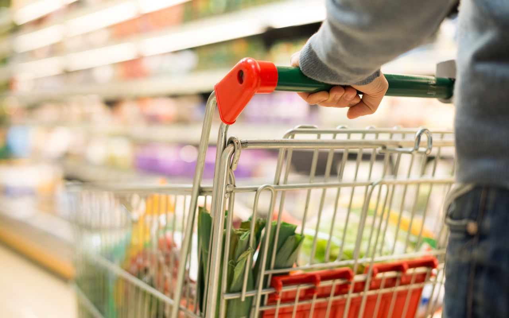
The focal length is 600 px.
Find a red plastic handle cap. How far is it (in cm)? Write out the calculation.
Pixel: (243, 86)
Endpoints: (219, 110), (271, 62)
Span in pixels = sqrt((271 - 219)^2 + (110 - 62)^2) = 71 px
Physical span: about 9.3 cm
Depth = focal length * physical span / span in pixels = 600 * 9.3 / 71 = 78.6 cm
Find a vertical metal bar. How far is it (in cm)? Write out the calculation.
Pixel: (321, 203)
Endpoints: (311, 263), (331, 149)
Span in pixels = sqrt((331 - 311)^2 + (263 - 149)^2) = 116 px
Physical span: about 18.7 cm
Depth = focal length * physical span / span in pixels = 600 * 18.7 / 116 = 96.7 cm
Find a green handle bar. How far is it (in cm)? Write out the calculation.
Pixel: (393, 80)
Endpoints: (277, 80), (453, 87)
Span in pixels = sqrt((453 - 277)^2 + (87 - 80)^2) = 176 px
Physical span: about 26.9 cm
Depth = focal length * physical span / span in pixels = 600 * 26.9 / 176 = 91.7 cm
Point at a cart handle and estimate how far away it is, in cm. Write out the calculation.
Pixel: (299, 82)
Endpoints: (214, 88), (452, 84)
Span in pixels = sqrt((452 - 214)^2 + (88 - 84)^2) = 238 px
Physical span: about 32.2 cm
Depth = focal length * physical span / span in pixels = 600 * 32.2 / 238 = 81.2 cm
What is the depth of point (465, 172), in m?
0.686
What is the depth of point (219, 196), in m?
0.845
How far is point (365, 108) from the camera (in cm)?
91.7
